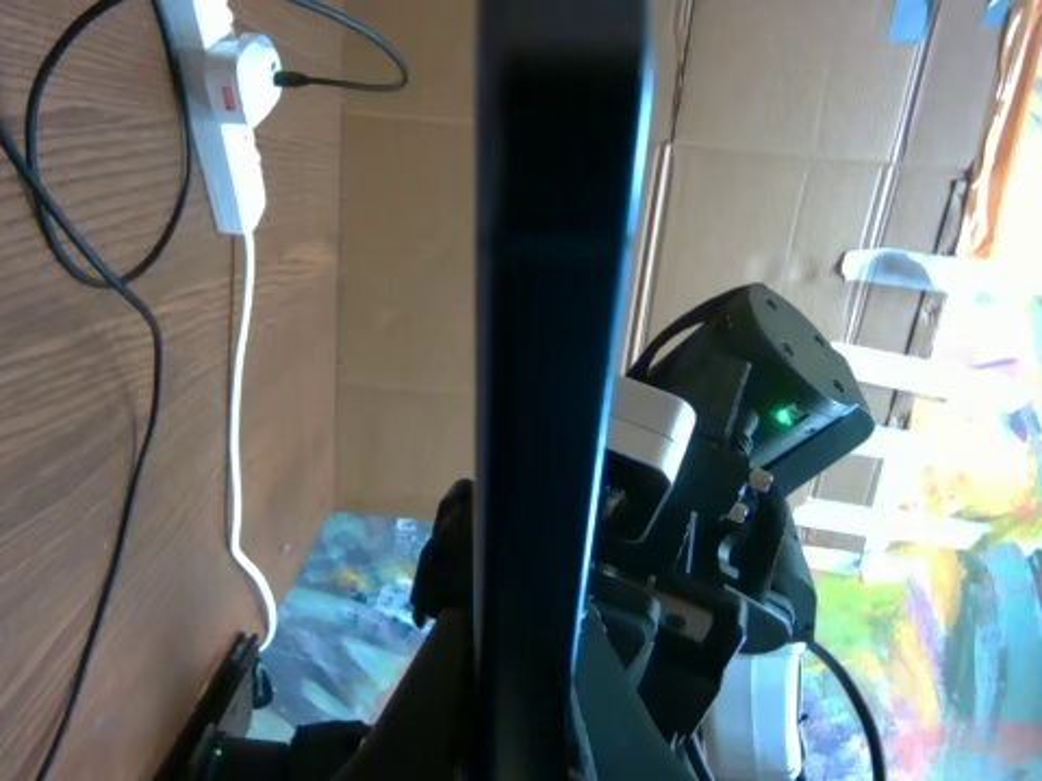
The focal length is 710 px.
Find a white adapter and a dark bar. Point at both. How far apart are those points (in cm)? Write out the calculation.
White adapter: at (229, 57), depth ≈ 46.4 cm
Dark bar: at (526, 491), depth ≈ 6.0 cm
Offset in the image plane ≈ 28.9 cm
Depth offset = 46.4 − 6.0 = 40.4 cm
Straight-line distance = √(offset in the image plane² + depth offset²) = √(28.9² + 40.4²) = 49.7 cm
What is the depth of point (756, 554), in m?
0.29
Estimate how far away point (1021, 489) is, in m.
1.10
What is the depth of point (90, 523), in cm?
42.5
